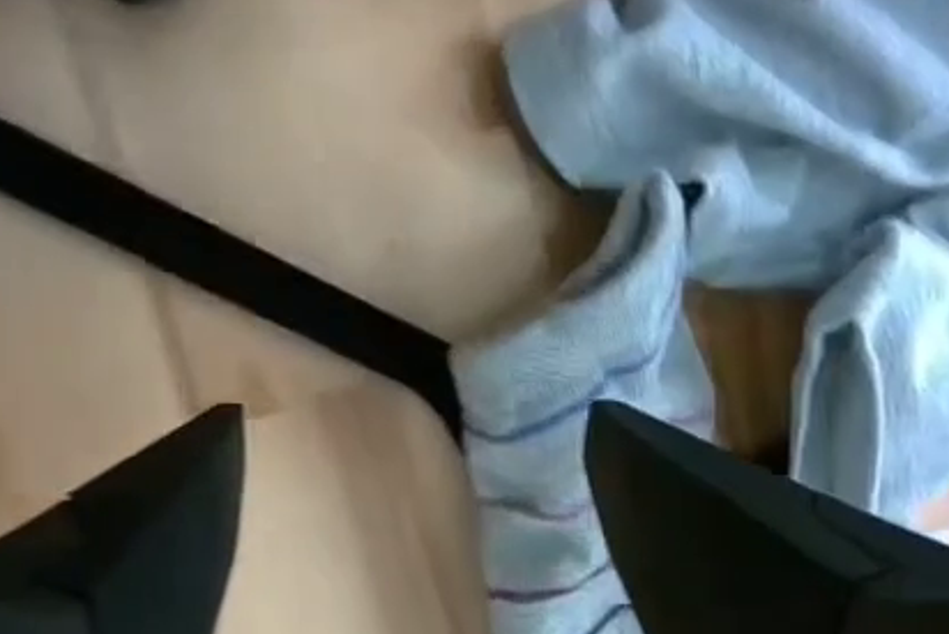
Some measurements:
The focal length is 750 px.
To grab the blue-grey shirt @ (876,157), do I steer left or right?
Hmm, right.
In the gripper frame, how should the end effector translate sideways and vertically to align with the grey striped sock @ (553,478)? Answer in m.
Go 0.029 meters to the right and 0.031 meters down.
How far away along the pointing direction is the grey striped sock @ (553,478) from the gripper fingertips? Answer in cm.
4.1 centimeters along the approach axis.
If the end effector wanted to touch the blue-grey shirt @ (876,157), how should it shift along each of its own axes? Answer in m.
Measured from the fingertips in gripper coordinates, the blue-grey shirt @ (876,157) lies 0.108 meters to the right, 0.030 meters up and 0.078 meters forward.
